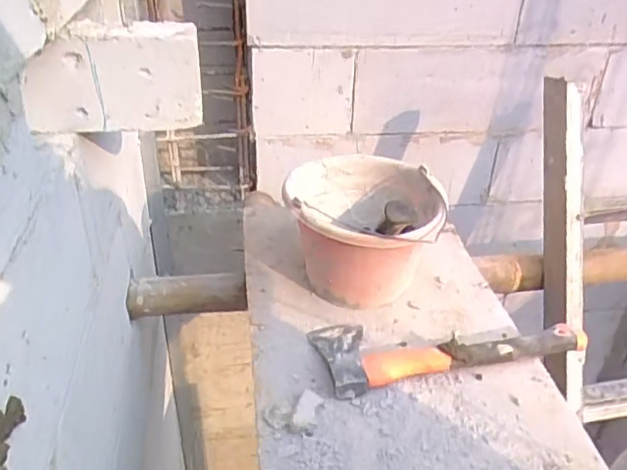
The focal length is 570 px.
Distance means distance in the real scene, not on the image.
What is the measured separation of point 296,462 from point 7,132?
0.434m

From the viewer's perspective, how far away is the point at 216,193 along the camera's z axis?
5.049 ft

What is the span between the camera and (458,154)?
1394 millimetres

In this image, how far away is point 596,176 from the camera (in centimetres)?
149.8

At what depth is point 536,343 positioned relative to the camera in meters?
0.750

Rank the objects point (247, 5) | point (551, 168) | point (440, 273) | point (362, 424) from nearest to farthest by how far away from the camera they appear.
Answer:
point (362, 424) → point (440, 273) → point (551, 168) → point (247, 5)

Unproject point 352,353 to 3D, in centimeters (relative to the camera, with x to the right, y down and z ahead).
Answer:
(5.2, 15.5, 75.2)

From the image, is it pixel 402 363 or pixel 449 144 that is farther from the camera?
pixel 449 144

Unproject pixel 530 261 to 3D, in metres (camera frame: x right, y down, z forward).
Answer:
(0.408, 0.050, 1.075)

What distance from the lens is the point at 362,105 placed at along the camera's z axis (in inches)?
51.42

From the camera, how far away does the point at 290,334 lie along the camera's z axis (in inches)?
31.93

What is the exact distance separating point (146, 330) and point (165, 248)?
268 mm

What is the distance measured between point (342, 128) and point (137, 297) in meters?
0.663

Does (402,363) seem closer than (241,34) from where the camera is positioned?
Yes

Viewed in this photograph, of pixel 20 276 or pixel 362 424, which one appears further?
pixel 362 424

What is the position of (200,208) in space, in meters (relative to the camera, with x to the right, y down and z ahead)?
(-0.300, -0.070, 1.514)

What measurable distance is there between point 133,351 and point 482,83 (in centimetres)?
93.7

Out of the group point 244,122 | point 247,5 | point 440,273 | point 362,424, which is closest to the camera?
point 362,424

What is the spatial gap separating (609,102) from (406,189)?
71.9cm

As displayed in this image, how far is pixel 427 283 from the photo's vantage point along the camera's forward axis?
90.0cm

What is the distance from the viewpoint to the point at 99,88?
0.732 m

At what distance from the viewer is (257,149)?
4.719ft

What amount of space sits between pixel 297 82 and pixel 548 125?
58.0cm
